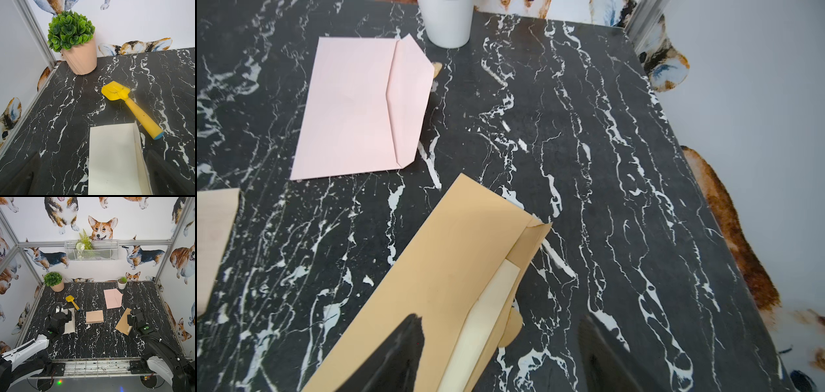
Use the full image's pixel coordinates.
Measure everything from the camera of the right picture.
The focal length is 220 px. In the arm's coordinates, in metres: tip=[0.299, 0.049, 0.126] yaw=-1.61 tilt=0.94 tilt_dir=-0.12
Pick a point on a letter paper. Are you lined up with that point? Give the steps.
Letter paper: at (485, 315)
Where the gripper would land if lowered straight down: (488, 321)
Gap right in the image ≈ -0.002 m
Gap up in the image ≈ 0.004 m
Image right, in the arm's axes = (cos(yaw), sin(yaw)) = (cos(-1.61), sin(-1.61)) = (-0.039, -0.999)
Image up, in the arm's axes = (-sin(yaw), cos(yaw)) = (0.999, -0.039)
Move = gap right × image right + gap up × image up = -0.002 × (-0.039, -0.999) + 0.004 × (0.999, -0.039) = (0.004, 0.002) m
Target = tip + move = (0.299, 0.049) + (0.004, 0.002) = (0.303, 0.051) m
Distance to move = √(0.004² + 0.002²) = 0.004 m
Lined up (within 0.02 m)? 0.004 < 0.02, so yes
